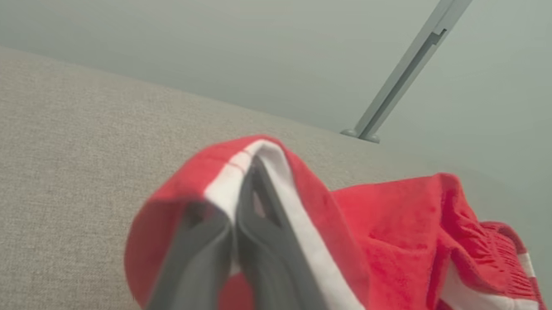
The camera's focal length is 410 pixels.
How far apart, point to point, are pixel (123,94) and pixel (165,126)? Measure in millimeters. 56
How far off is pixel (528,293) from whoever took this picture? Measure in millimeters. 236
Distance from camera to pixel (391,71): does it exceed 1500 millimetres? no
